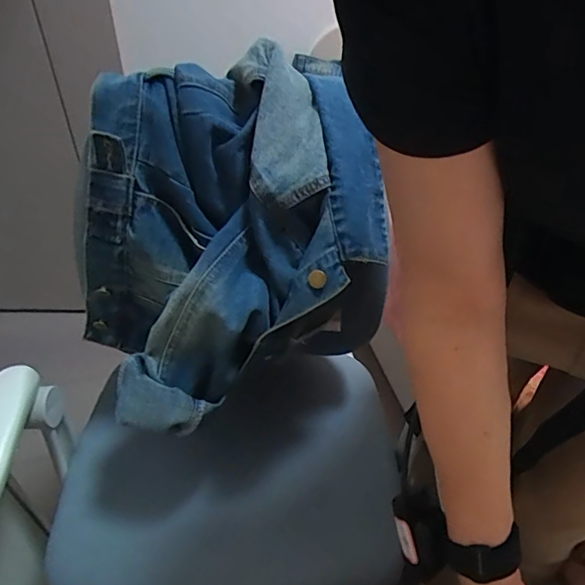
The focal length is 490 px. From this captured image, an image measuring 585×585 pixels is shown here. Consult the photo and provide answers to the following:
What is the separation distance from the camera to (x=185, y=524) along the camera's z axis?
0.56 meters

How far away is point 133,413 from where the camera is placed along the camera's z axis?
48.3 centimetres

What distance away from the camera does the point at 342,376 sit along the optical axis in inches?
27.64

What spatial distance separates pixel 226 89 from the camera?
19.28 inches

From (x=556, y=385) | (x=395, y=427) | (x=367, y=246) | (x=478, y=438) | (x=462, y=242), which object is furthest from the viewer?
(x=395, y=427)

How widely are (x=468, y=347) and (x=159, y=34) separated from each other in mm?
903

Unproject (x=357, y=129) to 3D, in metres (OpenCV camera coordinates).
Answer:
(0.062, -0.153, 0.471)

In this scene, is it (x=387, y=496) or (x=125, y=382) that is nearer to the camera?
(x=125, y=382)

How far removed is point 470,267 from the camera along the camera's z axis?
1.005 ft

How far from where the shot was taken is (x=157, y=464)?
0.61 meters

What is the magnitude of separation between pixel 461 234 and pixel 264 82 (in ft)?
0.86

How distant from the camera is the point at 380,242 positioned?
1.623 feet

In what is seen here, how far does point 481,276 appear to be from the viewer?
0.31m

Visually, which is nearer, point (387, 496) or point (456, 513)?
point (456, 513)

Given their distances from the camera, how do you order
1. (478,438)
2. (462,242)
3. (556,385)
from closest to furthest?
(462,242) < (478,438) < (556,385)

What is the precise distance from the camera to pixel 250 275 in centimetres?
48.4

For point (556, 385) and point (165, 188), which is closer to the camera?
point (165, 188)

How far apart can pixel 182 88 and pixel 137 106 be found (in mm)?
45

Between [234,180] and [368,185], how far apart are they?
0.426 ft

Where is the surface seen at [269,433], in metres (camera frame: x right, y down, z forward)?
(-0.030, 0.185, 0.640)

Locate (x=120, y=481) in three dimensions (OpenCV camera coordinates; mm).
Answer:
(-206, 228, 594)

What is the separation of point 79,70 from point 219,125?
2.291 feet

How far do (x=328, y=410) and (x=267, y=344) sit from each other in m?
0.24
